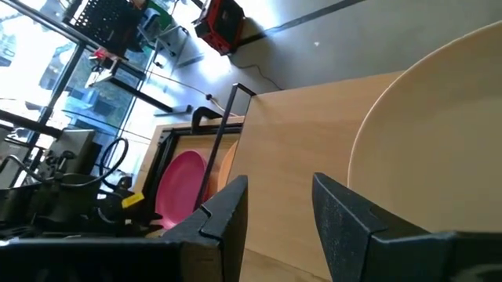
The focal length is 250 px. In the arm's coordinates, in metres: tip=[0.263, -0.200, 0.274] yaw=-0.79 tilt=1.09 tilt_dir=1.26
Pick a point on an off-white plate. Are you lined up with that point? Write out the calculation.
Off-white plate: at (426, 165)
Where the gripper would land if it went straight down: (385, 234)
Offset right in the image ≈ 0.043 m
Offset up in the image ≈ 0.043 m
Image right, in the arm's axes = (cos(yaw), sin(yaw)) = (cos(-0.79), sin(-0.79)) = (0.704, -0.710)
Image up, in the arm's axes = (-sin(yaw), cos(yaw)) = (0.710, 0.704)
Move = offset right × image right + offset up × image up = 0.043 × (0.704, -0.710) + 0.043 × (0.710, 0.704) = (0.061, 0.000) m
Goal = tip + move = (0.263, -0.200) + (0.061, 0.000) = (0.324, -0.200) m
Length of the move = √(0.061² + 0.000²) = 0.061 m
Lined up (within 0.02 m)? 0.061 ≥ 0.02, so no
